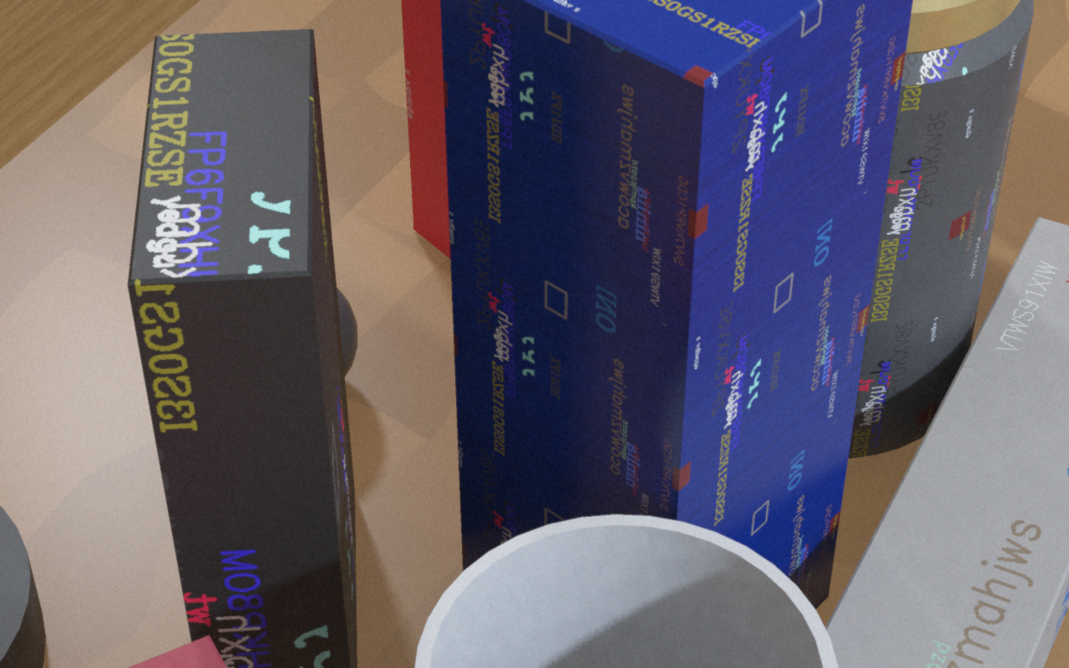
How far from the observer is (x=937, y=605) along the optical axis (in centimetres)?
49.1

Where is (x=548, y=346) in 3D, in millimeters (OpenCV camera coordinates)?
(3, 3, 443)

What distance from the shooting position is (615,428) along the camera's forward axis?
44.2 centimetres

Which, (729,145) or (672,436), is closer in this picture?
(729,145)

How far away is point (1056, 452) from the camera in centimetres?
52.9

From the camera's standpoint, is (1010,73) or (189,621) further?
(1010,73)

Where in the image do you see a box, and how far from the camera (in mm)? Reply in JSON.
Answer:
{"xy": [246, 347], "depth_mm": 416}

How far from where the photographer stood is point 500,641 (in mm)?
450

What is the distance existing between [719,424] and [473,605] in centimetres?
6.5

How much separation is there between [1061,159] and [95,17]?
1565 mm

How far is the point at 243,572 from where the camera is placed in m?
0.461

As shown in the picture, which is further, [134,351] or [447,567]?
[134,351]

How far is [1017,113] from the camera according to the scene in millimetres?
701

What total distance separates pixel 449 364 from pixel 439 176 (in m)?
0.059

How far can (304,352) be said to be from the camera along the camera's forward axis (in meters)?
0.418

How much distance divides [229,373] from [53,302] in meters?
0.227

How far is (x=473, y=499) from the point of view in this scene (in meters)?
0.497

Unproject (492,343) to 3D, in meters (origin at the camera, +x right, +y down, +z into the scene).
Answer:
(-0.009, 0.002, 0.456)
